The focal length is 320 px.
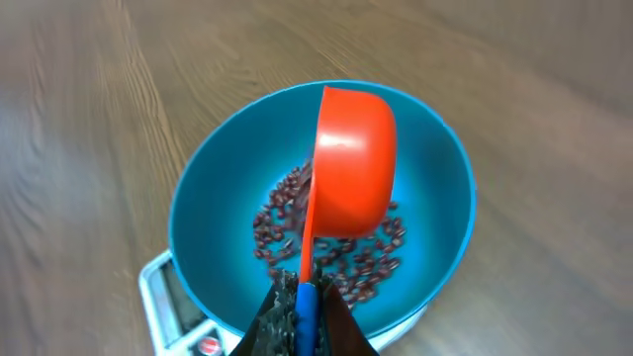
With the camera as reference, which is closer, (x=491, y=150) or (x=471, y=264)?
(x=471, y=264)

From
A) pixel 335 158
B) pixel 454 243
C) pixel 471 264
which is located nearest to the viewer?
pixel 335 158

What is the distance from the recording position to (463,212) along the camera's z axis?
6.13 inches

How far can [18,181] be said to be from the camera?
0.382 metres

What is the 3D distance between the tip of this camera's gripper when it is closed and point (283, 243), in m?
0.133

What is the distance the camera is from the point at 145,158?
0.364 metres

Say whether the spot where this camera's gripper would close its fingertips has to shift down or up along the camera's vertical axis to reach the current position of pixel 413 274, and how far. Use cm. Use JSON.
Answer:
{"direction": "down", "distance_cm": 2.3}

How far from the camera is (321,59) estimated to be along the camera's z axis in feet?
1.358

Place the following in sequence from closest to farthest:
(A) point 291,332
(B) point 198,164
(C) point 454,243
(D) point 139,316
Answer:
(A) point 291,332 → (C) point 454,243 → (B) point 198,164 → (D) point 139,316

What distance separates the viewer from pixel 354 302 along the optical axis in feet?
0.631

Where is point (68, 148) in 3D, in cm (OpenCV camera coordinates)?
(-30.9, -3.5, 40.2)

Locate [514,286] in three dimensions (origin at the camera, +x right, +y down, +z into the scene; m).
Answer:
(0.140, 0.077, 0.222)

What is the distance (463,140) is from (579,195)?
98 mm

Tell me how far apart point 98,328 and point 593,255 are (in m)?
0.380

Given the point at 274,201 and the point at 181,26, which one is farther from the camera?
the point at 181,26

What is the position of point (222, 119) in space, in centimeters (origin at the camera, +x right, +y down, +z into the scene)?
(-10.9, -6.8, 38.0)

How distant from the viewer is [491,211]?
25.6 cm

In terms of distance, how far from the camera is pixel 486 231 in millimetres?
247

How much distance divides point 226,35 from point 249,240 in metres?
0.384

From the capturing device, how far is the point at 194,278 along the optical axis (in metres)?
0.165

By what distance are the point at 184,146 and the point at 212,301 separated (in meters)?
0.245

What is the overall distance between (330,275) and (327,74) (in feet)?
0.876

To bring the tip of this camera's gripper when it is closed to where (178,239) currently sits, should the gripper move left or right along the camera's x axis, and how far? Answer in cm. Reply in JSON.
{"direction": "left", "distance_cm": 7.4}

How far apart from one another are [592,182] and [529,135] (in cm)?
6.1

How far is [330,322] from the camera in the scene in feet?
0.214

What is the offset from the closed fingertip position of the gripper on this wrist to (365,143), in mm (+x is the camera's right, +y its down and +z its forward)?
(17, -46, 12)
